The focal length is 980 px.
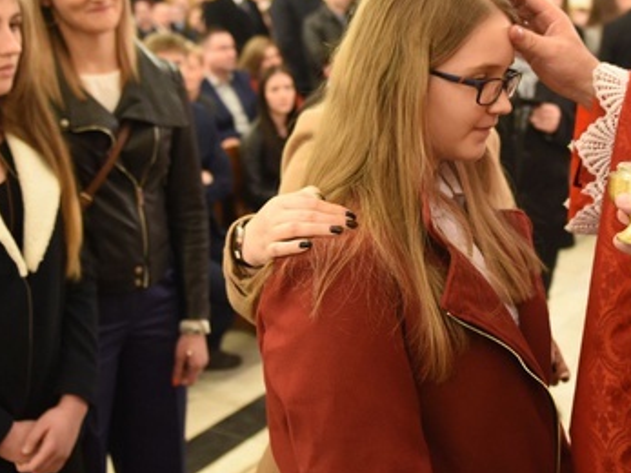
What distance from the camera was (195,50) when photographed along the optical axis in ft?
19.0

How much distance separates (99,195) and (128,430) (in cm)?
63

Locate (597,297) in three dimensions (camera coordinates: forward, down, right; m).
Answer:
(1.67, 0.11, 0.49)

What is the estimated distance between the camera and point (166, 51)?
5375 mm

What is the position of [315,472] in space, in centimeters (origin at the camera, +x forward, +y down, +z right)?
(136, 32, 0)

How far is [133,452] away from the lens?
8.89ft

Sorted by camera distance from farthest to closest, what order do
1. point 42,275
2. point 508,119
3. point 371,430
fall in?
point 508,119 → point 42,275 → point 371,430

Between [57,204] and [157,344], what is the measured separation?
615mm

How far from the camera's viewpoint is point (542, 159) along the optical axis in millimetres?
4448

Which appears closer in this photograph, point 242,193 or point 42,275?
point 42,275

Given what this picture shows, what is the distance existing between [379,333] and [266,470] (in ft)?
2.49

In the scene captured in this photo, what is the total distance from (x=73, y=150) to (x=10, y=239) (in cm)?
46

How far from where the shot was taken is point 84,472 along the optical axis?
242cm

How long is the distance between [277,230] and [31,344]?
985 mm

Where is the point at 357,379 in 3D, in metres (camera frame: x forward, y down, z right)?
(1.34, 0.19, 0.06)

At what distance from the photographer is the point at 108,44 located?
270 cm

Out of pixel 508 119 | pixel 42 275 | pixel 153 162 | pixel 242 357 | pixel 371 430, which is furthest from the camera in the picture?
pixel 242 357

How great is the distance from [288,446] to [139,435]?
1287 mm

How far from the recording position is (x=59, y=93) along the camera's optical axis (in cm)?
256

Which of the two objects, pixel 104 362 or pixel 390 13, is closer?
pixel 390 13

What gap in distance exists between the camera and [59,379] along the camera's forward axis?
2.31 m

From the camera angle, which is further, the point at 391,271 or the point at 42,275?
the point at 42,275

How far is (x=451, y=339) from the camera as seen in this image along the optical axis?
1.44m
